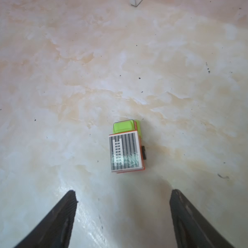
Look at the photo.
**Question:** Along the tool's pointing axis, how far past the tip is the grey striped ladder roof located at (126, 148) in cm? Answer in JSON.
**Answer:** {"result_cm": 3.1}

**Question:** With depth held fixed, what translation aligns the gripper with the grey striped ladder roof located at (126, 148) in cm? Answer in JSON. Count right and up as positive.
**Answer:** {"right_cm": 0.3, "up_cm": 1.6}

